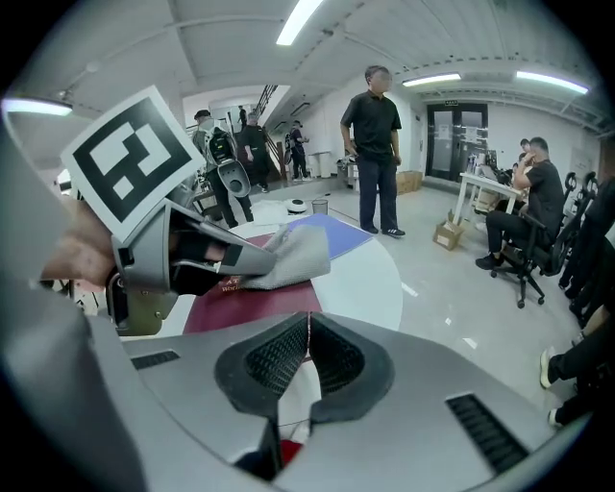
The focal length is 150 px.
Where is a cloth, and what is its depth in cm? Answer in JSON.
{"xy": [300, 255], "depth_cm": 17.1}
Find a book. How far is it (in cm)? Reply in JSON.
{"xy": [251, 300], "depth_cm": 15.4}
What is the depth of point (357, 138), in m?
1.17
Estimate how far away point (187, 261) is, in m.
0.09
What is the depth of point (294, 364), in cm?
8.2
